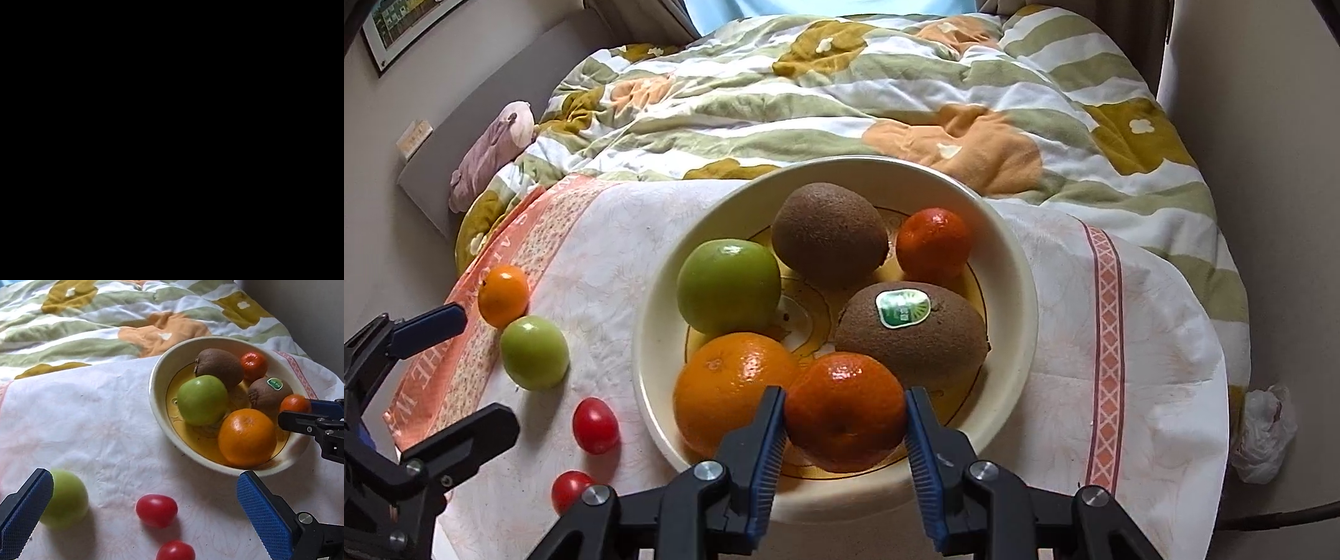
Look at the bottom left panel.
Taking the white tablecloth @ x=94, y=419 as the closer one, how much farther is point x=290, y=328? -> 62.8 centimeters
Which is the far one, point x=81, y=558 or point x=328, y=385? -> point x=328, y=385
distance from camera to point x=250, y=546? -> 17.3 centimeters
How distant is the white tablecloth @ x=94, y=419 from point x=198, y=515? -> 15.3 centimeters
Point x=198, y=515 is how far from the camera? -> 18.9 centimeters
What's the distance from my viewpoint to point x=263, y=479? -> 21.2 centimeters
